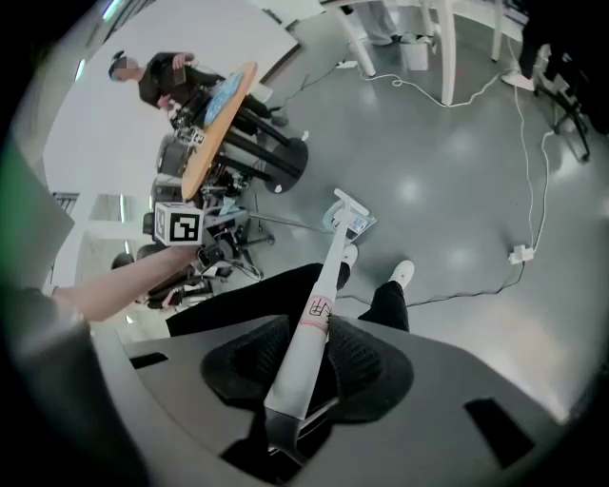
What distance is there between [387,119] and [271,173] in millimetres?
1149

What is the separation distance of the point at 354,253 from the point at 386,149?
0.727 m

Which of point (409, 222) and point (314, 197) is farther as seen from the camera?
point (314, 197)

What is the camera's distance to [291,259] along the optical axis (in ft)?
4.034

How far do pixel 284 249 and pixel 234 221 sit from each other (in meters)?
0.961

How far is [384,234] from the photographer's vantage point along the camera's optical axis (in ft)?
2.662

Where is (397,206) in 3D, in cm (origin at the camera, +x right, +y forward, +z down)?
(54.1, 76.5, -22.4)

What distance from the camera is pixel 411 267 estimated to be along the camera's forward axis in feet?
2.276

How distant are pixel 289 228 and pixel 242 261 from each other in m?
0.858

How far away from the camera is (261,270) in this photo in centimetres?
147.3

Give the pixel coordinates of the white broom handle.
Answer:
[313, 338]

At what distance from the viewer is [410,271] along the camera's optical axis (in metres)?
0.686

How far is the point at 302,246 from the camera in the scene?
1167 millimetres

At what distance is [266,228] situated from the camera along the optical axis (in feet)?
4.667

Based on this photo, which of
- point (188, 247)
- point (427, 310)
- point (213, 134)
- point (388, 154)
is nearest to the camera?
point (188, 247)

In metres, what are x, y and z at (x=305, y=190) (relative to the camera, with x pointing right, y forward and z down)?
(-0.006, 1.150, -0.444)

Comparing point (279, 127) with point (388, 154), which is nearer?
point (388, 154)

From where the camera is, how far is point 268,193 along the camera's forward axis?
141.7 cm
